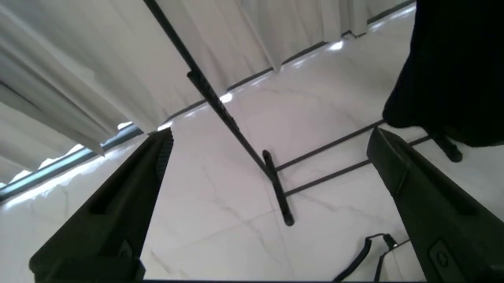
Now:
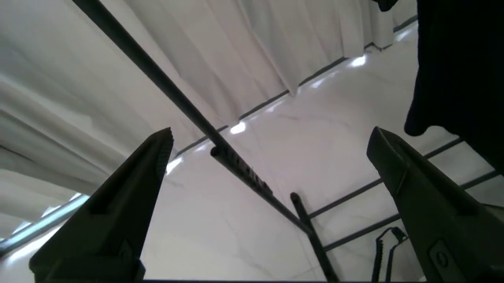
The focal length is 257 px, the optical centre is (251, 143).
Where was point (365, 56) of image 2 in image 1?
[341, 42]
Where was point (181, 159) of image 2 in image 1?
[172, 123]
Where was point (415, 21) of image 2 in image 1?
[388, 16]
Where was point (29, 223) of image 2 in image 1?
[29, 172]
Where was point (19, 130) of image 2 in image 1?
[30, 77]
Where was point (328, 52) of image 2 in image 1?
[310, 36]
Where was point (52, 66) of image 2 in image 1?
[65, 20]
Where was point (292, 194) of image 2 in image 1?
[264, 151]
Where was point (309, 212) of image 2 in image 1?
[276, 166]
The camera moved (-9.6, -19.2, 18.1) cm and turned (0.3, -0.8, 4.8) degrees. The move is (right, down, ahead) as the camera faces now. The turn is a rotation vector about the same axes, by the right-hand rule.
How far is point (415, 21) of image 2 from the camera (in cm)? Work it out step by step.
Match in image 1: (388, 16)
Lens distortion: small
Corrected for the turn = (388, 16) rotated by (-0.3, 0.8, -4.8) degrees = (381, 6)
Parallax in x = 381 − 415 = -34 px
Pixels from centre = 381 − 251 = 130 px
Depth = (focal length × move right − pixels from centre × move ahead) ÷ parallax = (257 × (-9.6) − 130 × 18.1) ÷ (-34) = (-2467.2 − 2353) ÷ (-34) = -4820.2 ÷ (-34) = 141.8 cm
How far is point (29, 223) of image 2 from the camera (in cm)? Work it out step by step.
Match in image 1: (29, 172)
Lens distortion: small
Corrected for the turn = (29, 172) rotated by (-0.3, 0.8, -4.8) degrees = (38, 191)
Parallax in y = 191 − 223 = -32 px
Pixels from centre = 191 − 143 = 48 px
Depth = (focal length × move down − pixels from centre × move ahead) ÷ parallax = (257 × (-19.2) − 48 × 18.1) ÷ (-32) = (-4934.4 − 868.8) ÷ (-32) = -5803.2 ÷ (-32) = 181.3 cm
